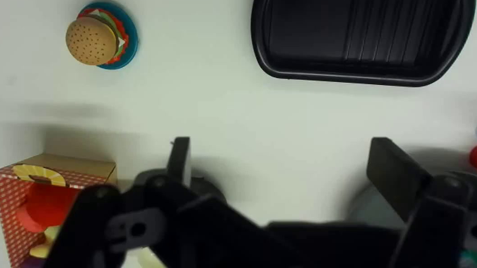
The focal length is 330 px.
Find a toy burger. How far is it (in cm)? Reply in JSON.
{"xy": [92, 39], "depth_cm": 44.0}
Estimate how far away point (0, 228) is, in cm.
71.4
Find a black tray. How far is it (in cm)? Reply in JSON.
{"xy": [307, 19], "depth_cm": 44.3}
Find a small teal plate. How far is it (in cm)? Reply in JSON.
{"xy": [131, 44], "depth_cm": 49.0}
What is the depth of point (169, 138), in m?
0.56
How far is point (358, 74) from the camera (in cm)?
44.0
